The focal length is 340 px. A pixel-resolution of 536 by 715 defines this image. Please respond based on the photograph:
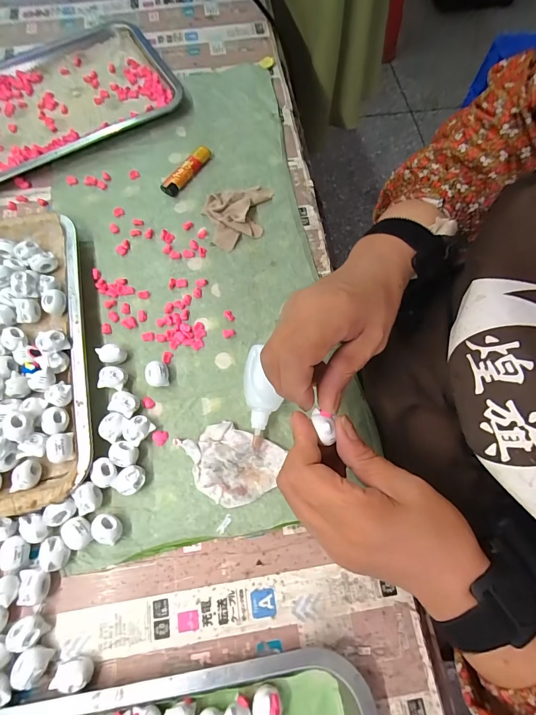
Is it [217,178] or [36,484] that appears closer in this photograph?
[36,484]

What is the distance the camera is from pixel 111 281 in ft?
1.25

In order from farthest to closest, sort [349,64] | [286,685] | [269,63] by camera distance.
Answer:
[349,64] → [269,63] → [286,685]

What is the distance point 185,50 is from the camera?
1.593 ft

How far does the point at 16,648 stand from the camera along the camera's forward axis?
26.1 cm

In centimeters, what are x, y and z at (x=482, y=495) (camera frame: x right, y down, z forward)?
(17.3, 11.1, 27.6)

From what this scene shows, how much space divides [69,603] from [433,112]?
183.2 cm

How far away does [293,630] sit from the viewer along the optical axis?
0.28 m

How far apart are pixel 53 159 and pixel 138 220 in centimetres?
13.5

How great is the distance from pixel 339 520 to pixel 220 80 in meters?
0.56

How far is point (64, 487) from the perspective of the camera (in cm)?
29.3

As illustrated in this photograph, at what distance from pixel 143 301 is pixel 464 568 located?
0.36 meters

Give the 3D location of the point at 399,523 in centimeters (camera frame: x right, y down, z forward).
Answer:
(7.6, 9.6, 19.8)

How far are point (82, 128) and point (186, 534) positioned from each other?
0.52 m

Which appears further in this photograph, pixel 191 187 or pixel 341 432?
pixel 191 187

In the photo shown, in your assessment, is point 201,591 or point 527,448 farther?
point 201,591

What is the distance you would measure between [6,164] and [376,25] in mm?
808

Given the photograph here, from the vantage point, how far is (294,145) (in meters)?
0.45

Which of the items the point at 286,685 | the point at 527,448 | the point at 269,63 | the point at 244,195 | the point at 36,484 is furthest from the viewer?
the point at 269,63

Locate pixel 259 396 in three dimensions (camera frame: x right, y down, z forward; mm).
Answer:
(-8, 36, 316)

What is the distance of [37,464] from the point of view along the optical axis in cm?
30.7

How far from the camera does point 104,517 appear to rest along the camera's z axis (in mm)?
291

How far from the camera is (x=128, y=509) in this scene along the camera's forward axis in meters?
0.31
